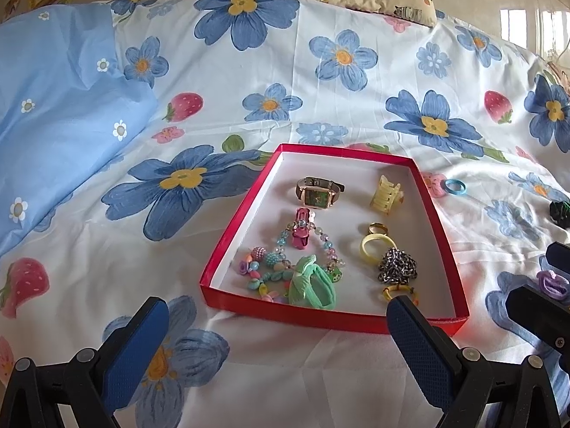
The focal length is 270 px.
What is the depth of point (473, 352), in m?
0.062
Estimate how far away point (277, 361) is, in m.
0.170
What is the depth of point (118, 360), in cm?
6.2
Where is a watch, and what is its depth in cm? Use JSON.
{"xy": [315, 192], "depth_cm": 31.0}
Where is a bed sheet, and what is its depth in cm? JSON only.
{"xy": [238, 401], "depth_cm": 15.2}
